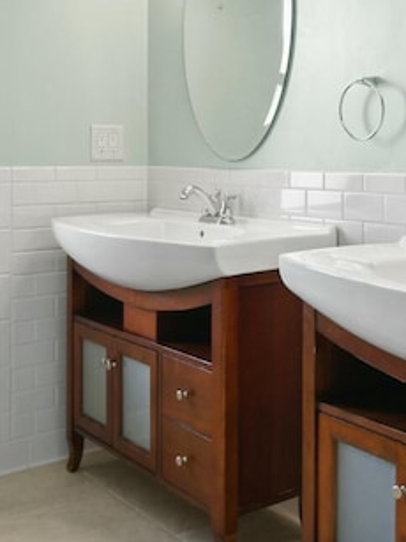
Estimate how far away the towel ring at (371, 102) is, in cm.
230.9
